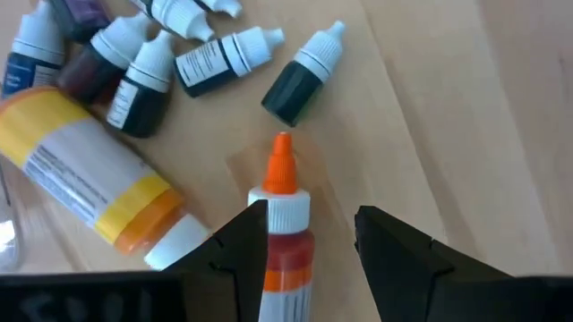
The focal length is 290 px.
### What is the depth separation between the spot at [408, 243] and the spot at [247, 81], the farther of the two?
65 mm.

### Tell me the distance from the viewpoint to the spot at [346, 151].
140 mm.

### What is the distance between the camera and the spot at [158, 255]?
125 mm.

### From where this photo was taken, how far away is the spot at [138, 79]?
123 mm.

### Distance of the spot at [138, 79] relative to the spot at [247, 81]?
47 mm.

